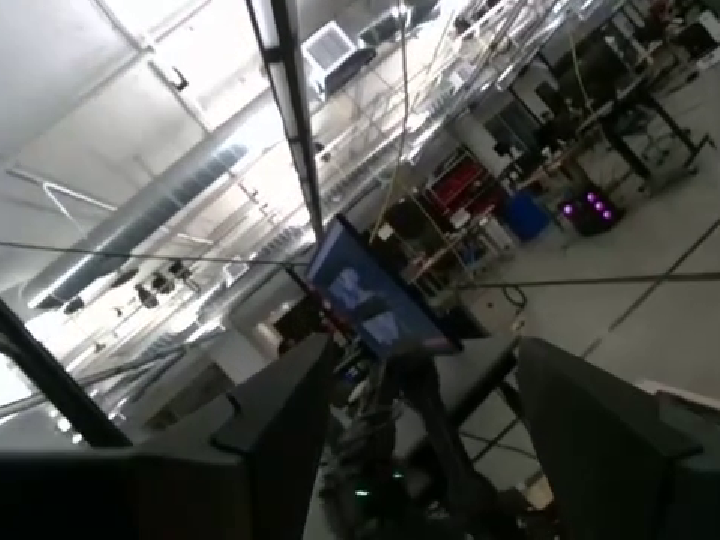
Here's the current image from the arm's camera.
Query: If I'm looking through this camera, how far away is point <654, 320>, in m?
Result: around 3.03 m
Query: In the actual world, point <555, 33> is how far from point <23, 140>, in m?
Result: around 5.10 m
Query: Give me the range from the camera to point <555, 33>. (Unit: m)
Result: around 5.29 m
